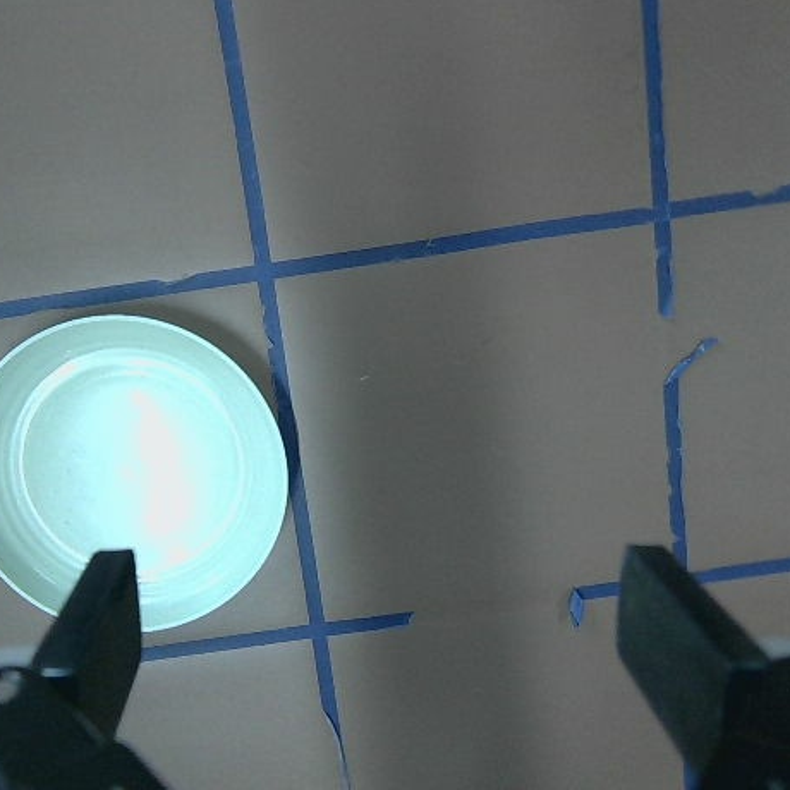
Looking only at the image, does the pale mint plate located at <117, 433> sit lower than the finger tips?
No.
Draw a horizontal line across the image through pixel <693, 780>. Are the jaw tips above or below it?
The jaw tips appear above pixel <693, 780> in the image.
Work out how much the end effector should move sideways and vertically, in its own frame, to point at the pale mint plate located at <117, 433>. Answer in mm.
You'd move 143 mm left and 66 mm down.
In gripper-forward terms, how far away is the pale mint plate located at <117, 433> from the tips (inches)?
12.8 in or so.
